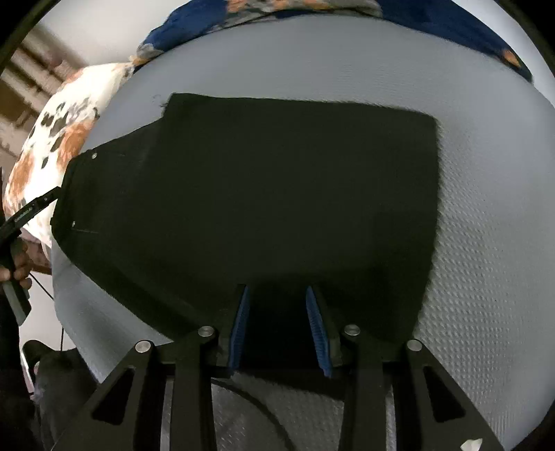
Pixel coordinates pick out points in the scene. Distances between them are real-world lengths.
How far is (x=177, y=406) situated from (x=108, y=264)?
198 mm

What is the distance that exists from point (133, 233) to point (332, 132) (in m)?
0.20

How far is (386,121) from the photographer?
0.469 ft

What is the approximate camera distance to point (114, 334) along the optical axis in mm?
158

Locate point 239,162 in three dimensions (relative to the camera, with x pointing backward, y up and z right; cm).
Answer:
(-16.3, 5.7, -3.0)

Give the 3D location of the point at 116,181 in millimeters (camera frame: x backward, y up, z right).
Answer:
(-211, 67, -204)

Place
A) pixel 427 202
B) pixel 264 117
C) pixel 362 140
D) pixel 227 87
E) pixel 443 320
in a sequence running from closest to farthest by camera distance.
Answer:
pixel 443 320
pixel 427 202
pixel 362 140
pixel 264 117
pixel 227 87

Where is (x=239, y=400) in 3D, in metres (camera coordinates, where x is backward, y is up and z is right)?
(-0.116, -0.116, -0.027)

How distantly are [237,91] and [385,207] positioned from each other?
204 millimetres

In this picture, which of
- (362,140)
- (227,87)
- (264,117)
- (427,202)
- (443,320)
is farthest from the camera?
(227,87)

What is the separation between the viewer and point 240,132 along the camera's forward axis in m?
0.17

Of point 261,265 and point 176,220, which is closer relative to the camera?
point 261,265

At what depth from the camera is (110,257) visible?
174 mm

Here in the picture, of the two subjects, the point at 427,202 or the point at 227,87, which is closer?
the point at 427,202

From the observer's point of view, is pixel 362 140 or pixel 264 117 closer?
pixel 362 140

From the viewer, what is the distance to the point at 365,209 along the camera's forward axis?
0.13 metres

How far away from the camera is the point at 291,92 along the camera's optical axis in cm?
18.2

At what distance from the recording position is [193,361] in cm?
6.1

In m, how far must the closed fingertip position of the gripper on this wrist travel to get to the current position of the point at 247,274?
0.02

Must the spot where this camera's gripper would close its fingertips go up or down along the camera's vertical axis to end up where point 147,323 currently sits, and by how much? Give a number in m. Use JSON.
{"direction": "down", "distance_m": 0.040}

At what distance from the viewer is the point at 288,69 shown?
19.7cm

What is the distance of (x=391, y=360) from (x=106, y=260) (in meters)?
0.25

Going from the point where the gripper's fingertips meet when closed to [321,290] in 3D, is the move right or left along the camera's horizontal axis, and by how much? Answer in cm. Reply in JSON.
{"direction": "right", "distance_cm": 2.5}

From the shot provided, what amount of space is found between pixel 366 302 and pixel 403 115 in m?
0.16

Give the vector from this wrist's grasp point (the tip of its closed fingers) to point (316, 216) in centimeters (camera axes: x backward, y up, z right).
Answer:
(-0.7, 4.8, 2.4)

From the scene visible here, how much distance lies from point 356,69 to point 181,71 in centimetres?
30.5

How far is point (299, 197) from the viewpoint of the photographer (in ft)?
0.47
